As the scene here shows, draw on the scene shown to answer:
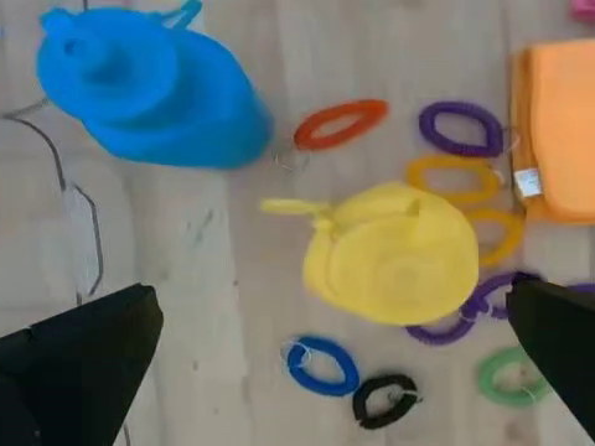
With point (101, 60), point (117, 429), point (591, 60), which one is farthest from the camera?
point (591, 60)

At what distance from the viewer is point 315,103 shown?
285 millimetres

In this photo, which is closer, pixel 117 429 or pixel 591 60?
pixel 117 429

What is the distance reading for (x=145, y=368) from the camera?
7.9 centimetres

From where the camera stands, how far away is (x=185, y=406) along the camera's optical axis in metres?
0.309

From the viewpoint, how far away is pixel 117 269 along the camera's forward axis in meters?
0.297

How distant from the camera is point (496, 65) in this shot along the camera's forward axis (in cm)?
28.2

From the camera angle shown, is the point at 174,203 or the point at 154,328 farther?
the point at 174,203

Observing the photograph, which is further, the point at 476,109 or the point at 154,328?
the point at 476,109

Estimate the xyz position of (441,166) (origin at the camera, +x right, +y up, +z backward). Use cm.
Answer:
(10.4, 4.0, -29.2)

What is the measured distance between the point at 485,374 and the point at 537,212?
0.127m

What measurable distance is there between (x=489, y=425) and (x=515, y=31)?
290 millimetres

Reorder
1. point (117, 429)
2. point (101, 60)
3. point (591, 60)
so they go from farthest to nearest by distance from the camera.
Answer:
point (591, 60) > point (101, 60) > point (117, 429)

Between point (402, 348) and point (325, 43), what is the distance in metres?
0.228

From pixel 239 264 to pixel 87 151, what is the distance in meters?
0.139

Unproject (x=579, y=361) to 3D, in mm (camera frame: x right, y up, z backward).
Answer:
(50, -25, -72)

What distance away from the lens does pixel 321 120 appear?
28.7 cm

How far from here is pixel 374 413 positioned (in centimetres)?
30.6

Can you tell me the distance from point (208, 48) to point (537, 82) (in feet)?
0.751

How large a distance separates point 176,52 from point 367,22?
0.166 meters

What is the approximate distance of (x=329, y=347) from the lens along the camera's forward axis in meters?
0.300

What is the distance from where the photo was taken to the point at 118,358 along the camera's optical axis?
70mm

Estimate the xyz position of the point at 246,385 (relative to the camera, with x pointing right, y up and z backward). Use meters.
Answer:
(-0.040, -0.126, -0.307)
